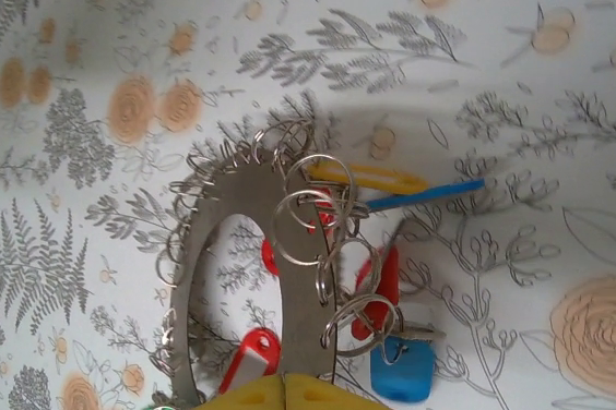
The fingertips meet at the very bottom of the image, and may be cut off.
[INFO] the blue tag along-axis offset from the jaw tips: 52 millimeters
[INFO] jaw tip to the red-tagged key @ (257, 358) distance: 114 millimeters
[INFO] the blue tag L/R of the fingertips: Right
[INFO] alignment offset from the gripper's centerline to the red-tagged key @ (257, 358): 11 millimeters left; 69 millimeters down
